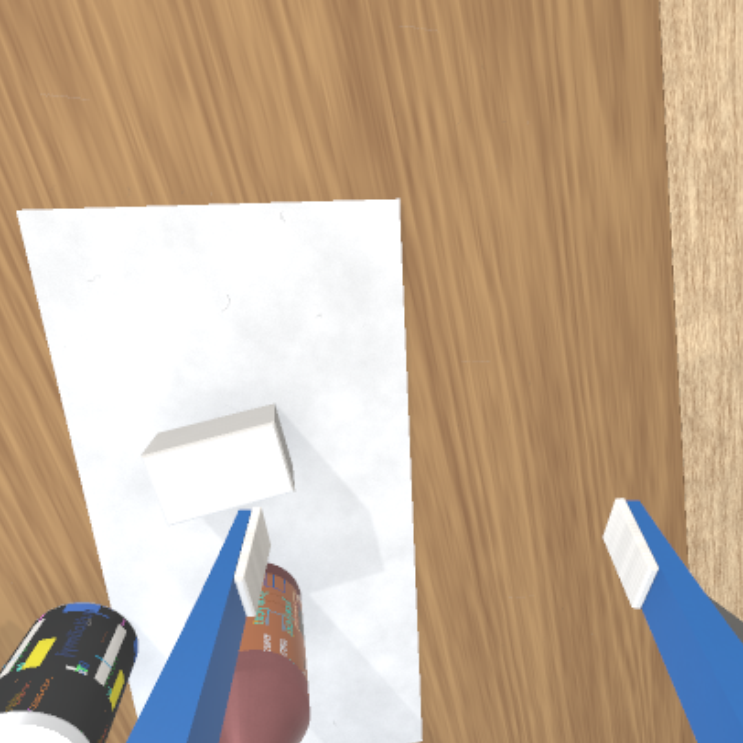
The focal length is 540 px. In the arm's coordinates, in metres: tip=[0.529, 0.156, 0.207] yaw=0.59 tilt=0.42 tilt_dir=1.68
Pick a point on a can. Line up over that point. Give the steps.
Can: at (43, 716)
Spot straight below the gripper: (329, 359)
Offset right in the picture: about -0.174 m
Offset up in the picture: about -0.164 m
Picture right, in the arm's axes = (cos(yaw), sin(yaw)) = (cos(0.59), sin(0.59)) = (0.831, 0.556)
Picture up, in the arm's axes = (-sin(yaw), cos(yaw)) = (-0.556, 0.831)
Move = offset right * picture right + offset up * picture up = -0.174 * (0.831, 0.556) + (-0.164) * (-0.556, 0.831) = (-0.053, -0.233) m
Target = tip + move = (0.529, 0.156) + (-0.053, -0.233) = (0.476, -0.077) m
Length of the move = sqrt((-0.053)^2 + (-0.233)^2) = 0.239 m
Already lined up (within 0.02 m)? 0.239 >= 0.02, so no
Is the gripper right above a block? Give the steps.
Block: at (218, 463)
Spot straight below the gripper: (329, 359)
Offset right in the picture: about -0.075 m
Offset up in the picture: about -0.051 m
Picture right, in the arm's axes = (cos(yaw), sin(yaw)) = (cos(0.59), sin(0.59)) = (0.831, 0.556)
Picture up, in the arm's axes = (-sin(yaw), cos(yaw)) = (-0.556, 0.831)
Move = offset right * picture right + offset up * picture up = -0.075 * (0.831, 0.556) + (-0.051) * (-0.556, 0.831) = (-0.034, -0.084) m
Target = tip + move = (0.529, 0.156) + (-0.034, -0.084) = (0.495, 0.072) m
Length of the move = sqrt((-0.034)^2 + (-0.084)^2) = 0.091 m
Lined up (within 0.02 m)? 0.091 >= 0.02, so no
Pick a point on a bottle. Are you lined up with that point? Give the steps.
Bottle: at (262, 707)
Spot straight below the gripper: (329, 359)
Offset right in the picture: about -0.058 m
Offset up in the picture: about -0.159 m
Picture right, in the arm's axes = (cos(yaw), sin(yaw)) = (cos(0.59), sin(0.59)) = (0.831, 0.556)
Picture up, in the arm's axes = (-sin(yaw), cos(yaw)) = (-0.556, 0.831)
Move = offset right * picture right + offset up * picture up = -0.058 * (0.831, 0.556) + (-0.159) * (-0.556, 0.831) = (0.040, -0.164) m
Target = tip + move = (0.529, 0.156) + (0.040, -0.164) = (0.569, -0.008) m
Length of the move = sqrt(0.040^2 + (-0.164)^2) = 0.169 m
Lined up (within 0.02 m)? 0.169 >= 0.02, so no
